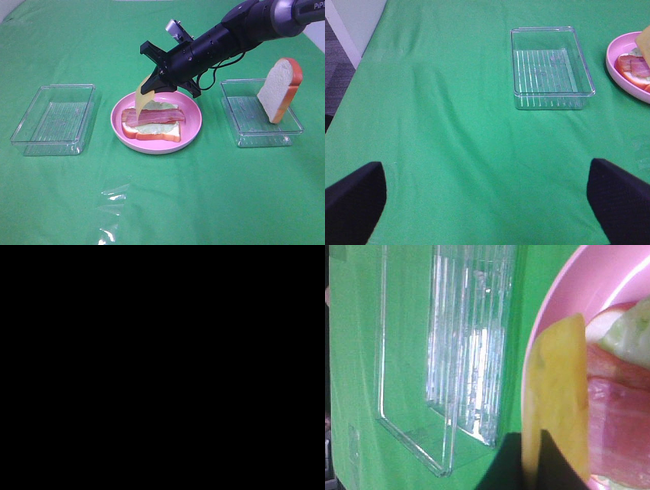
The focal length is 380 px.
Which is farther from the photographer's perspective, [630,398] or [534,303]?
[534,303]

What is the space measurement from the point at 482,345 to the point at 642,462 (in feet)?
0.555

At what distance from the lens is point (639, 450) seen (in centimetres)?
17.0

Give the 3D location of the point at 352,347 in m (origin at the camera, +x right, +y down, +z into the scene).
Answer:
(-0.191, -0.029, 0.566)

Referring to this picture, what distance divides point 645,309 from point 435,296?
23.4 cm

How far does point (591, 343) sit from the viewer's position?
190 millimetres

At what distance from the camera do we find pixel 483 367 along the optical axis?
1.018 feet

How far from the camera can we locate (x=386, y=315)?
36.6 centimetres

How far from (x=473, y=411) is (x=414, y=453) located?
0.187 ft

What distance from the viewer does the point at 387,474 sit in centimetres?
50.1

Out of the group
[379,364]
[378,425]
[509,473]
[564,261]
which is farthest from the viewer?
[378,425]

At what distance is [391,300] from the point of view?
1.257 ft

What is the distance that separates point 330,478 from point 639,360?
3741 millimetres

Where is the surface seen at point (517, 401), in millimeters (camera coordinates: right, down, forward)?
(23, 25, 284)

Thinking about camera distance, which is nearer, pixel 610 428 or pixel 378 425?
pixel 610 428

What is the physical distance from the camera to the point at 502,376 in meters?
0.295

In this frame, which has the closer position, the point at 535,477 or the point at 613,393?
the point at 535,477

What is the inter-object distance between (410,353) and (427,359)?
0.033 metres

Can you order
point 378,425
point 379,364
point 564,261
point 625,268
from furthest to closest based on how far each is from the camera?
point 378,425 > point 379,364 > point 564,261 > point 625,268

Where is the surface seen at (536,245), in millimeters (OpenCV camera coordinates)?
(33, -82, 253)

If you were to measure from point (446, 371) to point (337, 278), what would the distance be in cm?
33.1

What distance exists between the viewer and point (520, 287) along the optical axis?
0.270 m

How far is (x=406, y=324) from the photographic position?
413 millimetres
